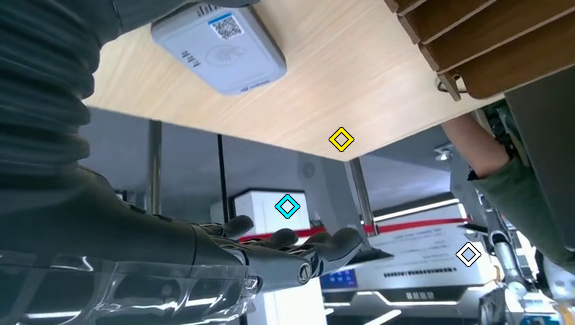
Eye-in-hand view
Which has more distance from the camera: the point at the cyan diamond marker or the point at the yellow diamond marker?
That would be the point at the cyan diamond marker.
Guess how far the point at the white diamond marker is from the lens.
I'd estimate 6.19 m.
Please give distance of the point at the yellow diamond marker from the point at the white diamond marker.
They're about 7.02 m apart.
